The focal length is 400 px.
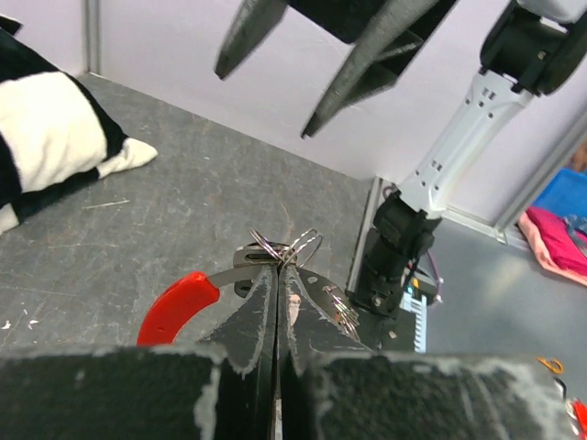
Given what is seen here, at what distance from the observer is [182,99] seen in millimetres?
936

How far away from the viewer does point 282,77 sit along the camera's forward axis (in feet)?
2.78

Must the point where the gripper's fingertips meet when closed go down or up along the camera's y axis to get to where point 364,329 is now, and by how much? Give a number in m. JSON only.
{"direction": "down", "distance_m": 0.136}

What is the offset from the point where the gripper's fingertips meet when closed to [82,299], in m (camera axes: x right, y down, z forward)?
(-0.250, 0.077, 0.322)

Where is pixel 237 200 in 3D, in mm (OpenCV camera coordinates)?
(-101, -35, 705)

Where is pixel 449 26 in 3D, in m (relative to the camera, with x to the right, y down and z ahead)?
(0.282, -0.350, 0.719)

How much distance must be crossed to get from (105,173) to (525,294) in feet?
2.52

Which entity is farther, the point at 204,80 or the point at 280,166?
the point at 204,80

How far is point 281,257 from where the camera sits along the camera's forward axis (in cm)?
14.6

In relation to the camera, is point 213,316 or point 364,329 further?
point 364,329

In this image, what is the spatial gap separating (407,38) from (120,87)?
0.87 meters

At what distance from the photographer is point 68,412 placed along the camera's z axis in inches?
1.17

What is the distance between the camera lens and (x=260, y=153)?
85.3 centimetres

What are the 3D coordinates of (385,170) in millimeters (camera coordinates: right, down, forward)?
(209, -112, 909)

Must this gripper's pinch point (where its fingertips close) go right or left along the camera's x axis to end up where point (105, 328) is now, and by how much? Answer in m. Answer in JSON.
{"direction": "left", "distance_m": 0.212}

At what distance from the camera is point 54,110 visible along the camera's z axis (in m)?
0.52

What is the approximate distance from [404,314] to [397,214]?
0.522 ft

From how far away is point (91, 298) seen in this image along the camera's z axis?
1.562ft

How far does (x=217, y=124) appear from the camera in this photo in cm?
89.8

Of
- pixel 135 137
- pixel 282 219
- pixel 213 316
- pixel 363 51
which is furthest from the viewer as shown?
pixel 135 137

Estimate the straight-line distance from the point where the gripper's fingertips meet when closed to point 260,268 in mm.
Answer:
7

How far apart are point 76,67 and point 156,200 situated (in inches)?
19.83

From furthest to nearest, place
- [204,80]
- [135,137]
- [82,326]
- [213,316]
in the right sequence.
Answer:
[204,80] → [135,137] → [213,316] → [82,326]

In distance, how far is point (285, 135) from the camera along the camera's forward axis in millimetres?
916

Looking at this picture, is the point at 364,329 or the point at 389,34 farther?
the point at 364,329

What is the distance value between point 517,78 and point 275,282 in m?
0.46

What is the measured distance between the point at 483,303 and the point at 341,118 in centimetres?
46.3
